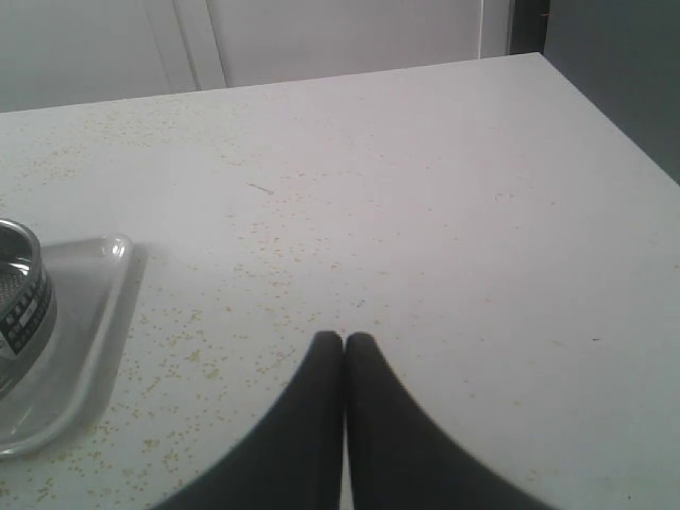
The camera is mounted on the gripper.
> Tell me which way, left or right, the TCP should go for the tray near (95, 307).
Left.
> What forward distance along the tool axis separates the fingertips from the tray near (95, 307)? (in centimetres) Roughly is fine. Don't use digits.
Twenty-five centimetres.
